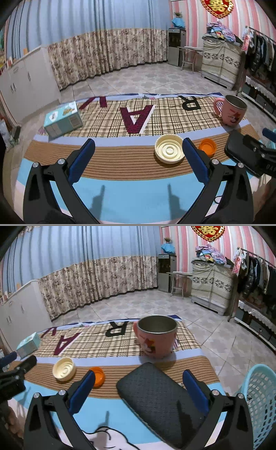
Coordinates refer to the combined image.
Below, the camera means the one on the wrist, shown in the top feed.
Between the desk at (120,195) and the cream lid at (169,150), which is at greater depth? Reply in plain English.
The cream lid is more distant.
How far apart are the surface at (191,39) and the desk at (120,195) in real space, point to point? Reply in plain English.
Close to 3.0 metres.
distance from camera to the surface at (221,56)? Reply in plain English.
The depth is 1.3 metres.
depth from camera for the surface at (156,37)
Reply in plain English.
That's 2.2 metres.
